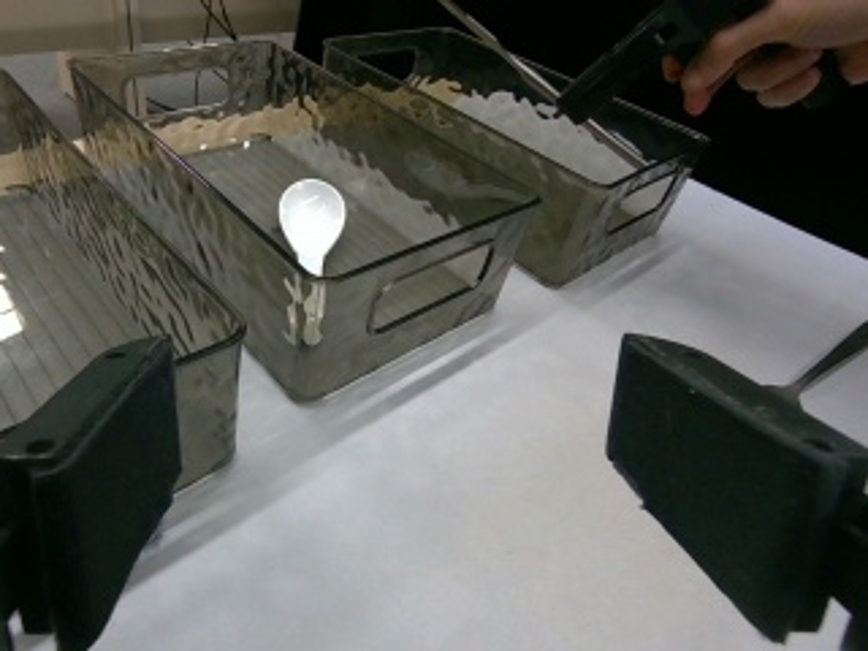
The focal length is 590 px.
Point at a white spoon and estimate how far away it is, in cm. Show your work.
Location: (310, 215)
Opposite edges: (278, 209), (339, 237)
Span in pixels = √((339 − 278)² + (237 − 209)²) = 67 px
Actual span ≈ 4.3 cm
Distance = focal length × actual span / span in pixels = 590 × 4.3 / 67 = 37.9 cm
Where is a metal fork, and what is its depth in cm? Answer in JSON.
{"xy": [836, 359], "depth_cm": 36.6}
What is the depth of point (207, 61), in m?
0.421
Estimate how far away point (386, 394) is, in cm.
29.4
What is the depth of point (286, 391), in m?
0.284
